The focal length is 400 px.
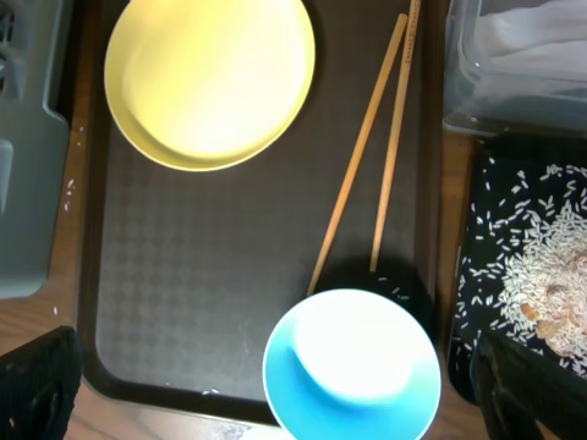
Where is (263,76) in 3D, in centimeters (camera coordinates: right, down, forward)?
(-2.6, -12.2, 33.5)

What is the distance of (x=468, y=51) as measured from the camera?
0.224 m

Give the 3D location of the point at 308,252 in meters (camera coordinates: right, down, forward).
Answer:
(0.012, 0.027, 0.327)

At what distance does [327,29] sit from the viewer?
1.097ft

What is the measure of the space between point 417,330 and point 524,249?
0.355ft

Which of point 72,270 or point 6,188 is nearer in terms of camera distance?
point 6,188

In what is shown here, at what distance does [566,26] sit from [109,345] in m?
0.448

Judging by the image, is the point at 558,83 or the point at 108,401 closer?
the point at 558,83

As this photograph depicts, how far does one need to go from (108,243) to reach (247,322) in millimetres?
147

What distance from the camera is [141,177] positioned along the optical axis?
0.351 metres

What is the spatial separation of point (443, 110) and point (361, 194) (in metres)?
0.091

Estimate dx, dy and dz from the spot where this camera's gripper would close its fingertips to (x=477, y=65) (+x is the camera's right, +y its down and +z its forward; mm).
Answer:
(108, -121, 131)

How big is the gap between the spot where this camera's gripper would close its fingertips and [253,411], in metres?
0.262

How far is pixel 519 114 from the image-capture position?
11.86 inches

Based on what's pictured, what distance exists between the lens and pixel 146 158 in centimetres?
35.1

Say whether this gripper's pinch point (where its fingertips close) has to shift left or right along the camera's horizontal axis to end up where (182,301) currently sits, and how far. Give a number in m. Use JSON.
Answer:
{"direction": "left", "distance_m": 0.091}

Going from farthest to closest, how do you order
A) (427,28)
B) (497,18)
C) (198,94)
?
1. (198,94)
2. (427,28)
3. (497,18)

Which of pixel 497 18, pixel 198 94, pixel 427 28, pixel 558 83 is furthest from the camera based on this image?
pixel 198 94

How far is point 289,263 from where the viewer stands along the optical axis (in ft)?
1.079

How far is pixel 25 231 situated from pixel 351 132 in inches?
11.50

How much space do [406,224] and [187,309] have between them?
0.197m

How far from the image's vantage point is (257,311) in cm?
33.1

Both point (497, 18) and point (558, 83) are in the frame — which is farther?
point (497, 18)

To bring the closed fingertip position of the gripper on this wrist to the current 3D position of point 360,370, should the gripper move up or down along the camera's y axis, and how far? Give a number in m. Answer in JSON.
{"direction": "down", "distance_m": 0.084}

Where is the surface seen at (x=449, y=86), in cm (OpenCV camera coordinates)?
(12.0, -10.4, 31.3)

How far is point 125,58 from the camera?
347mm

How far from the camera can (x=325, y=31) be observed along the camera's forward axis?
0.334 metres
